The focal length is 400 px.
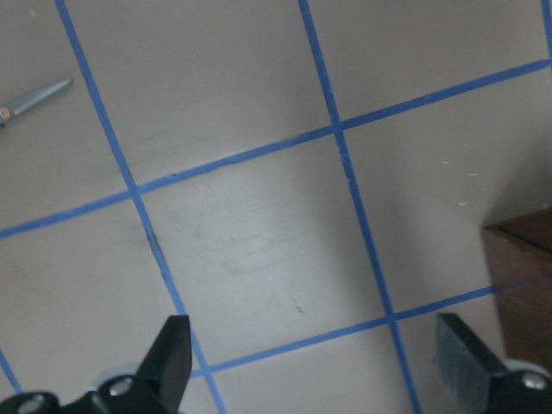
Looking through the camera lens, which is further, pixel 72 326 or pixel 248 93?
pixel 72 326

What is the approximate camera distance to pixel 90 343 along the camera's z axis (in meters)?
0.480

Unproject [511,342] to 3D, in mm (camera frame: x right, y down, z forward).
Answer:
(267, 158, 460)

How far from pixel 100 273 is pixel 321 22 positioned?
0.374 metres

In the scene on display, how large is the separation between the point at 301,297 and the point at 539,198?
11.47 inches

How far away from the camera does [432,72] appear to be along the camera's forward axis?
425 millimetres

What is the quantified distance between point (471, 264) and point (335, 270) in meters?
0.156

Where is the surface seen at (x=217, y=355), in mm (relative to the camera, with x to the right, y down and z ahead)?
(-75, 181, 482)

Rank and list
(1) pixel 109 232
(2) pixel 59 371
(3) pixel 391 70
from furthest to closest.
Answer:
(2) pixel 59 371, (1) pixel 109 232, (3) pixel 391 70

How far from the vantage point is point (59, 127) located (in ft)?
1.443

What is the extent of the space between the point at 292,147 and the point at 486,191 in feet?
0.726

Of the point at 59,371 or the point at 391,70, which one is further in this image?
the point at 59,371

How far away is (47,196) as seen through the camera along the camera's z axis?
45.2 centimetres

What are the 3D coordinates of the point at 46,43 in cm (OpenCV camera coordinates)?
(-25.1, -17.5, 42.6)

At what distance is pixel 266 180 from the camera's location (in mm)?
446

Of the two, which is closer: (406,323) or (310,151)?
(310,151)

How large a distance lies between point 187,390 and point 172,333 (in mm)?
411

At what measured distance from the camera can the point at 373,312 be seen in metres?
0.470

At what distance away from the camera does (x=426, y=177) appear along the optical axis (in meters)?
0.443

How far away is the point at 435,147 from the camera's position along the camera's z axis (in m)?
0.438

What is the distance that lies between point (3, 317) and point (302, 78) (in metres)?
0.450

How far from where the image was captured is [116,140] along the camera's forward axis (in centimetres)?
44.0

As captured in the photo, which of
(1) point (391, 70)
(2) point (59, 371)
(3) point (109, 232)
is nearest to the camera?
(1) point (391, 70)
